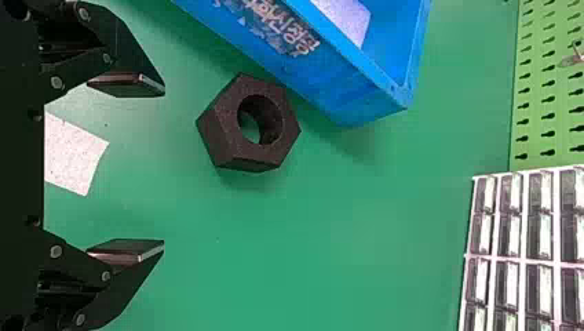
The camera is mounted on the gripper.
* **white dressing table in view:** No
